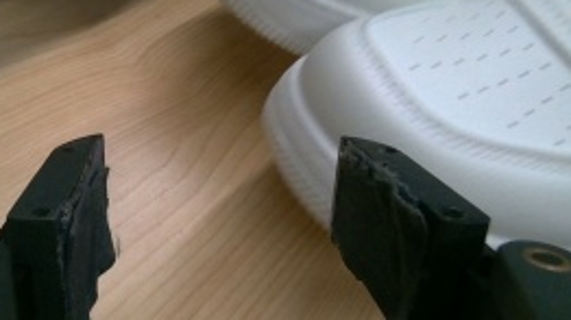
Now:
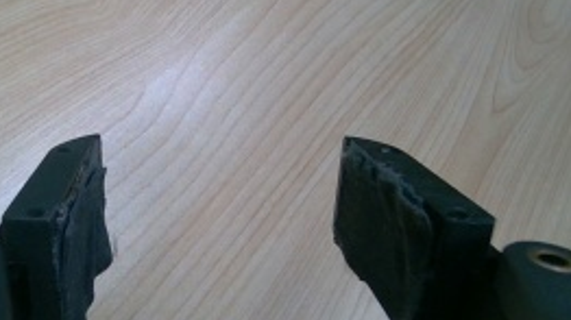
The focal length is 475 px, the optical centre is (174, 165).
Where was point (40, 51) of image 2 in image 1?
[89, 104]
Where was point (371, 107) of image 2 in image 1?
hidden
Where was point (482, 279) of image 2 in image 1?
on the gripper
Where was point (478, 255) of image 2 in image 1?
on the gripper
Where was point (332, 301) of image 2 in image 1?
out of view
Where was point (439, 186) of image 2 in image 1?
on the gripper
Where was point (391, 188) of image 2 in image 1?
on the gripper
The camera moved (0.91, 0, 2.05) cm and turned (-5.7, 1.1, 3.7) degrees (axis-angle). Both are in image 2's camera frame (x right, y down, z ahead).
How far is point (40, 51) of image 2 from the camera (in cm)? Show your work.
Same point in image 1: (89, 104)
Lens distortion: small
Corrected for the turn = (89, 104) rotated by (5.7, -1.1, -3.7) degrees = (73, 61)
Disparity in x = 73 − 40 = 33 px
Pixels from centre = 73 − 174 = -101 px
Depth = (focal length × move right − pixels from centre × move ahead) ÷ disparity = (475 × 0.91 − (-101) × 2.05) ÷ 33 = (432.25 − (-207.05)) ÷ 33 = 639.3 ÷ 33 = 19.4 cm
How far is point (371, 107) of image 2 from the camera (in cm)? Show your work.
Same point in image 1: hidden, so can't triangulate
Depth ≈ 22.6 cm
